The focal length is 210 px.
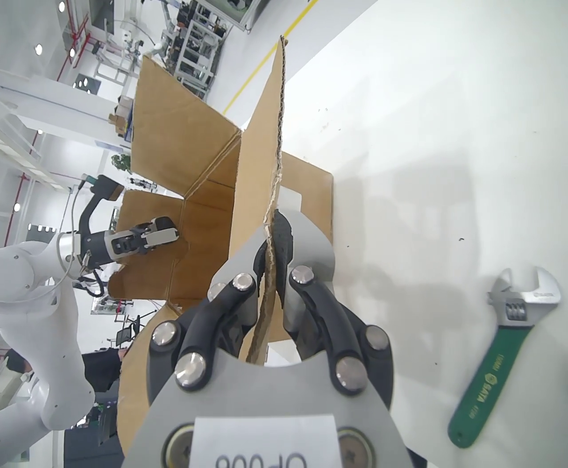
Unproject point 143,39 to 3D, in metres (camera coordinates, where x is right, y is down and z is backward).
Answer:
(-2.861, -4.267, -4.501)

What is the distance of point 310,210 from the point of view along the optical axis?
287 mm

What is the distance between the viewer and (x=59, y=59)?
182.01 inches

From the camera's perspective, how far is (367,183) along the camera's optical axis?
280 millimetres

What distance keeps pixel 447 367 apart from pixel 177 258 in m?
0.462

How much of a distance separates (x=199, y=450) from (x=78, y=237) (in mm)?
413

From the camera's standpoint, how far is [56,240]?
322mm

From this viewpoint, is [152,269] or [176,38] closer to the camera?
[152,269]

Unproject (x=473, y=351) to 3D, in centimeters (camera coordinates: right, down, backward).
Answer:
(16.8, 10.2, -16.0)

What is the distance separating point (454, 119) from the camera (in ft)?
0.659

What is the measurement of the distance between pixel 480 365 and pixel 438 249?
3.91 inches

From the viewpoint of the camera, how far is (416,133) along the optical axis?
233 mm

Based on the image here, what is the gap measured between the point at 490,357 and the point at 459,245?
9.2cm

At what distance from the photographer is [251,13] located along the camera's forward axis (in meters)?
2.768

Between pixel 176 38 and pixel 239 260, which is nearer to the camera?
pixel 239 260

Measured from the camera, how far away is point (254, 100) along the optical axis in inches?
94.12

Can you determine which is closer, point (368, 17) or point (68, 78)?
point (368, 17)

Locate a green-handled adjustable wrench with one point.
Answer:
(497, 355)
